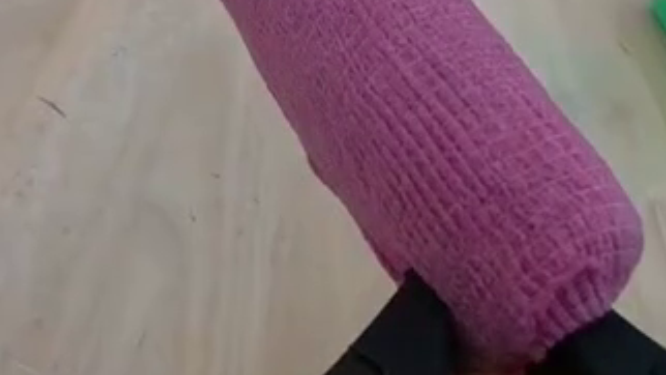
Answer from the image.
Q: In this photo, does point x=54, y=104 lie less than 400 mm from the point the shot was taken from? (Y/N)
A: Y
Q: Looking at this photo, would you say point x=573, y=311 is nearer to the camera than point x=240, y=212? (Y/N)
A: Y
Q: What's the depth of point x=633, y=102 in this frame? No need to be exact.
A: about 331 mm
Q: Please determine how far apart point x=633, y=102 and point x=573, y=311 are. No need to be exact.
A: about 290 mm
